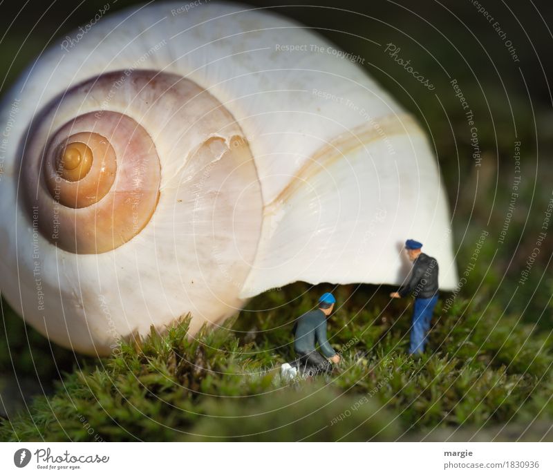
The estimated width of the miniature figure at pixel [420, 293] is 7 millimeters.
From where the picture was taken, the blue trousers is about 136 millimeters away.
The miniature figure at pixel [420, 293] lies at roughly 135 millimeters from the camera.
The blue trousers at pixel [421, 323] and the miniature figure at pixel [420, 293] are 5 millimeters apart.
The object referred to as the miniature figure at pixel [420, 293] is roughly 18 millimeters long.
